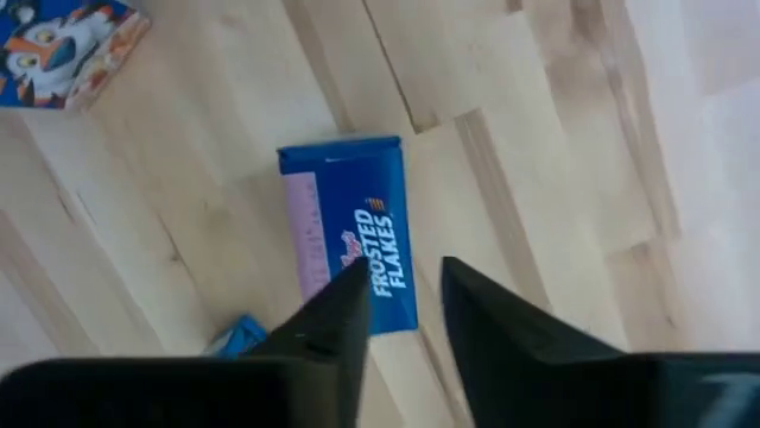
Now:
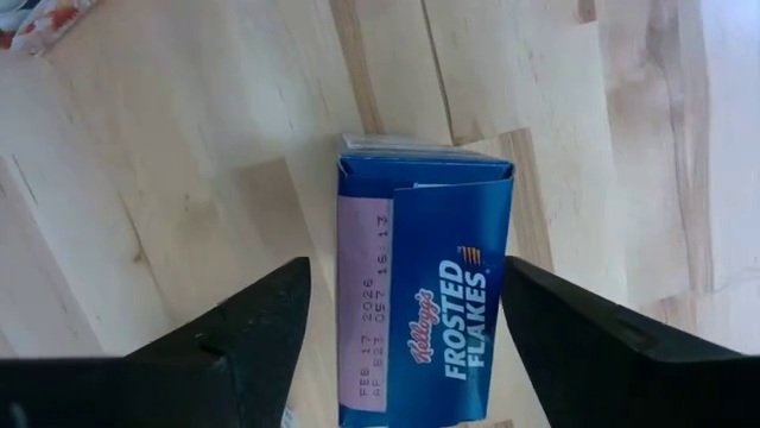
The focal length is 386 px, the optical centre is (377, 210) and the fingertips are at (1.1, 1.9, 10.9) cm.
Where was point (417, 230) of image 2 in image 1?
[335, 191]
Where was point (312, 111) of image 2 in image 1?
[294, 120]
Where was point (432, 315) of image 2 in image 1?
[357, 250]
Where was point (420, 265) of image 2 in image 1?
[341, 214]
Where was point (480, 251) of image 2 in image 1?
[382, 200]
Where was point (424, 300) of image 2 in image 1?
[348, 239]
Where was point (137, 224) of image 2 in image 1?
[171, 232]
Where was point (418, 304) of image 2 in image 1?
[345, 243]
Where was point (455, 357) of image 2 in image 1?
[379, 279]
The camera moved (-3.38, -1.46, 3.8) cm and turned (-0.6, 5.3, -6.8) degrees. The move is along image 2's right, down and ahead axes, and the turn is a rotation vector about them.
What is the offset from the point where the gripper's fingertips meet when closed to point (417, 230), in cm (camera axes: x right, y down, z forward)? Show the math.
In image 1: (335, 191)
Lens distortion: small
With the camera's turn undone = (335, 191) rotated by (0.6, -5.3, 6.8) degrees = (301, 180)
Disparity in x = 301 - 417 = -116 px
Pixels from centre = 301 - 377 = -76 px
Depth = (focal length * move right - pixels from centre * move ahead) / disparity = (386 * (-3.38) - (-76) * 3.8) / (-116) = (-1304.68 - (-288.8)) / (-116) = -1015.88 / (-116) = 8.8 cm
Right of the camera = (x - centre x) * depth / focal length = (417 - 377) * 8.8 / 386 = 0.9 cm
Down from the camera = (y - centre y) * depth / focal length = (230 - 210) * 8.8 / 386 = 0.5 cm
Offset = (right, down, depth) - fingertips = (0.9, 0.5, 8.8) - (1.1, 1.9, 10.9) = (-0.2, -1.4, -2.1) cm
Between the fingers? no
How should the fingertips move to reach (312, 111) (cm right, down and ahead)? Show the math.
In image 1: (294, 120)
Lens distortion: small
With the camera's turn undone = (294, 120) rotated by (0.6, -5.3, 6.8) degrees = (268, 102)
Disparity in x = 268 - 312 = -44 px
Pixels from centre = 268 - 377 = -109 px
Depth = (focal length * move right - pixels from centre * move ahead) / disparity = (386 * (-3.38) - (-109) * 3.8) / (-44) = (-1304.68 - (-414.2)) / (-44) = -890.48 / (-44) = 20.2 cm
Right of the camera = (x - centre x) * depth / focal length = (312 - 377) * 20.2 / 386 = -3.4 cm
Down from the camera = (y - centre y) * depth / focal length = (111 - 210) * 20.2 / 386 = -5.2 cm
Offset = (right, down, depth) - fingertips = (-3.4, -5.2, 20.2) - (1.1, 1.9, 10.9) = (-4.5, -7.1, 9.3) cm
Between the fingers? no
